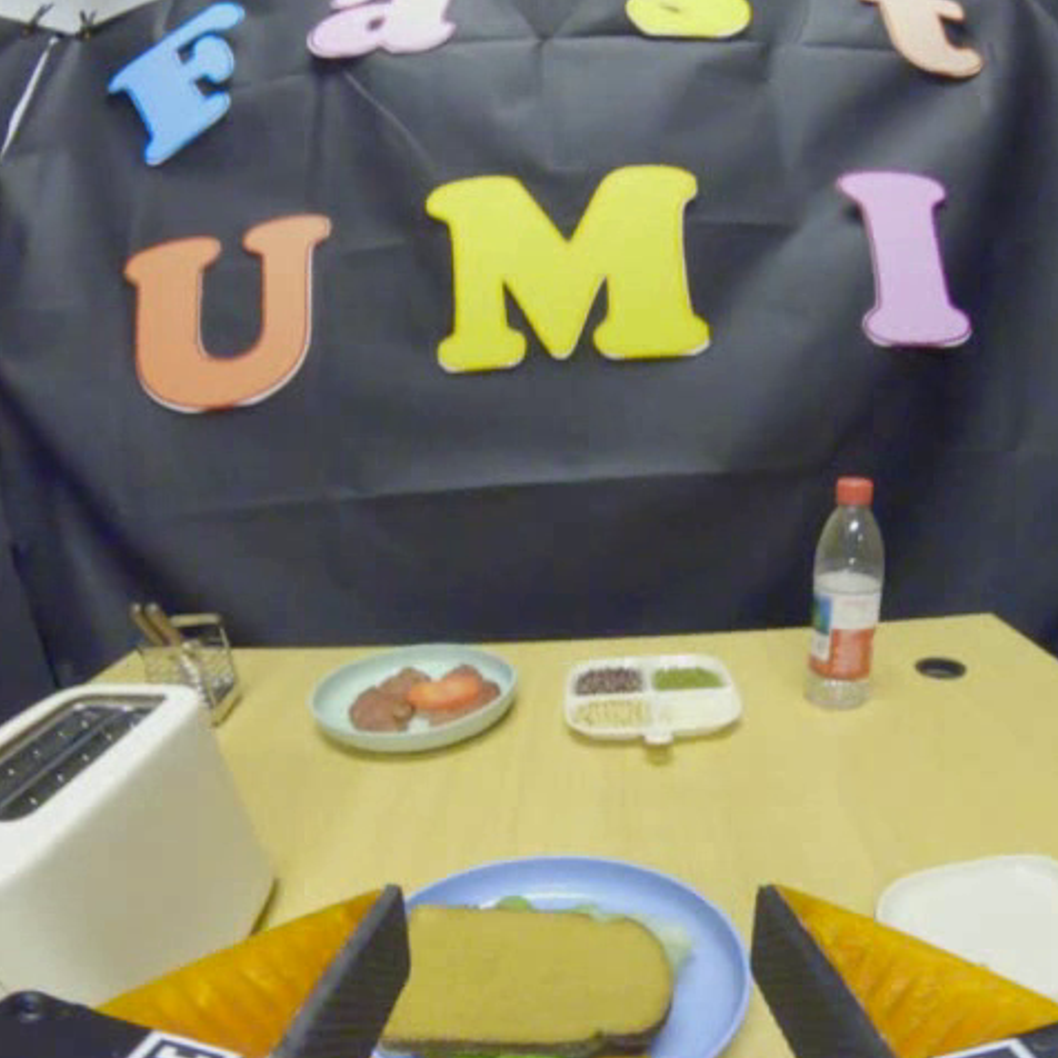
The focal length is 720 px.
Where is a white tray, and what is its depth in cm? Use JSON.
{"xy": [652, 716], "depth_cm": 62.2}
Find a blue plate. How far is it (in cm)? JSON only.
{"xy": [563, 883], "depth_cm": 38.6}
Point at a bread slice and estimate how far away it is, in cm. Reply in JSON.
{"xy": [534, 979], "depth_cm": 28.0}
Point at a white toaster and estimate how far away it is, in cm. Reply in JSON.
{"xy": [70, 856], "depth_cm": 21.2}
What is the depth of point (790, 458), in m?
0.922
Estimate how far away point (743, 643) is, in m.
0.838
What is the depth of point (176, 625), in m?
0.654
